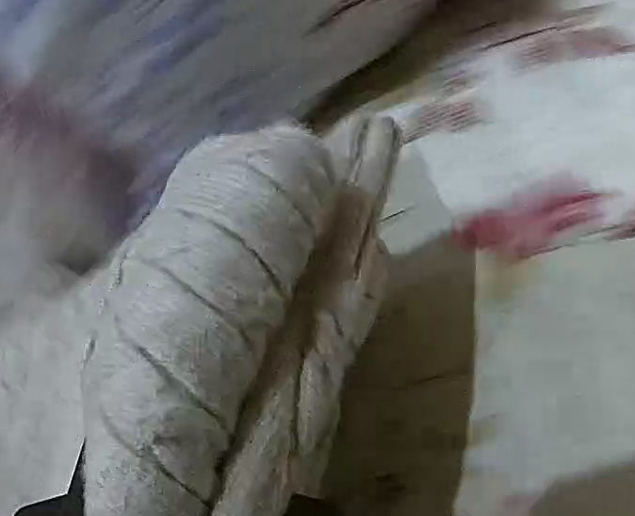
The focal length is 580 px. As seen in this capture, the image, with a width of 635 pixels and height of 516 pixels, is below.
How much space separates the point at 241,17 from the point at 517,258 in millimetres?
118

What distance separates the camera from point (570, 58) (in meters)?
0.155

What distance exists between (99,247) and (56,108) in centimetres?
8.8

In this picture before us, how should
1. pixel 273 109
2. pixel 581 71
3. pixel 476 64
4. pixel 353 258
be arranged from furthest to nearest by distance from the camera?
pixel 273 109 > pixel 476 64 > pixel 581 71 > pixel 353 258

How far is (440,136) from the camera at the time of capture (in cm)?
18.5

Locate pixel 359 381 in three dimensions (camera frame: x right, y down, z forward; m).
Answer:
(0.014, 0.038, 0.180)

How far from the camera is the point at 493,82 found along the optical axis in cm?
17.7

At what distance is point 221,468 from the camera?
0.096 metres

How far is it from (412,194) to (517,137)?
0.040 m

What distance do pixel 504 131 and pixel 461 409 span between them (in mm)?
81

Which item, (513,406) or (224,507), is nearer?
(224,507)

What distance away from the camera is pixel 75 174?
270 mm

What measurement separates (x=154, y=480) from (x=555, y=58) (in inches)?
6.20

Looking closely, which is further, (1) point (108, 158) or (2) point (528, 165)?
(1) point (108, 158)

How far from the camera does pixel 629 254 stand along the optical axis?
13.2 cm

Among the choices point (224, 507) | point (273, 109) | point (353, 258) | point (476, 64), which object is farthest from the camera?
point (273, 109)

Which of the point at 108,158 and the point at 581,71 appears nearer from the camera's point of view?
the point at 581,71

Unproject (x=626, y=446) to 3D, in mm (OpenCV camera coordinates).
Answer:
(76, 41, 120)

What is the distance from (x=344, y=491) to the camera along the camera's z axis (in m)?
0.170

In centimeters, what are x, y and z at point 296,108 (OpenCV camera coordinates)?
(-0.7, -6.1, 23.2)

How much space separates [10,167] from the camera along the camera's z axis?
259 mm

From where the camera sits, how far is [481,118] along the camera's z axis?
175mm

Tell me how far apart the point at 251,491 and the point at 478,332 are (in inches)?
3.44
